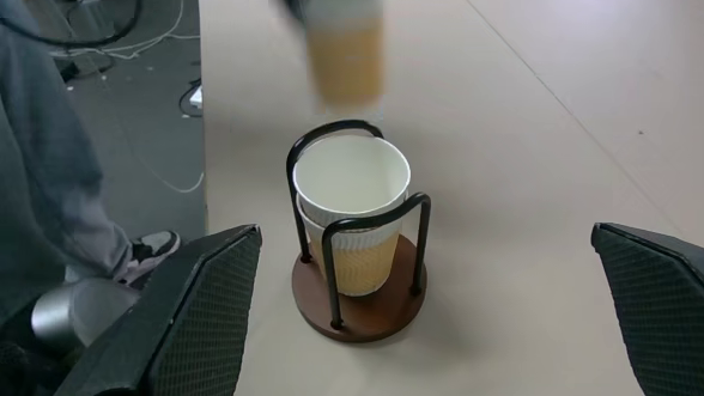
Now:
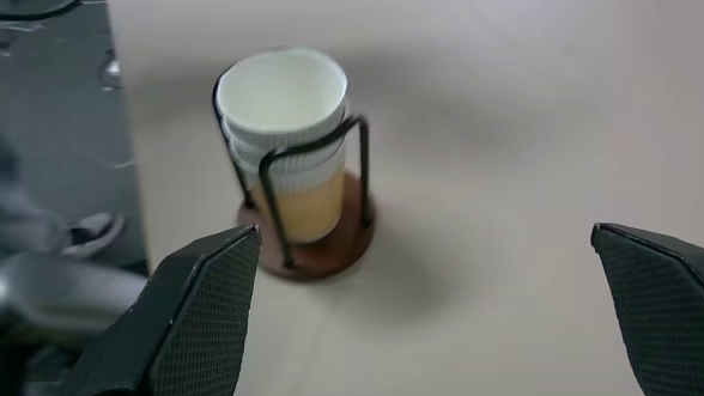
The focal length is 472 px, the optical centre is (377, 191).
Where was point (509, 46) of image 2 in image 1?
[574, 124]
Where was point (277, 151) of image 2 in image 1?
[341, 221]
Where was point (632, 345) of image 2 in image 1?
on the gripper
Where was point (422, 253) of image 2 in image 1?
[468, 328]
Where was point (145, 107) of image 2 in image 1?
[223, 152]
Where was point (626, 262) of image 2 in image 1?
on the gripper
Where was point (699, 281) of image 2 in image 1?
on the gripper
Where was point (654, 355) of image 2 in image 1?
on the gripper
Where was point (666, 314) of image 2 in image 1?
on the gripper
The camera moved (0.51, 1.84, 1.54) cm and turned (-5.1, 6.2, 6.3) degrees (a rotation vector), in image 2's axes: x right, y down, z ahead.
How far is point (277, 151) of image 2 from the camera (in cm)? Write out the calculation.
Same point in image 1: (341, 221)
Lens distortion: small
Corrected for the turn = (341, 221) rotated by (5.1, -6.2, -6.3) degrees = (290, 186)
Parallax in y = 186 - 151 = 35 px
Pixels from centre = 186 - 191 = -5 px
Depth = (focal length * move down - pixels from centre * move ahead) / parallax = (472 * 1.84 - (-5) * 1.54) / 35 = (868.48 - (-7.7)) / 35 = 876.18 / 35 = 25.0 cm
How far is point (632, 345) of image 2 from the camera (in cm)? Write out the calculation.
Same point in image 1: it moves with the camera, so can't triangulate
Depth ~ 8.8 cm
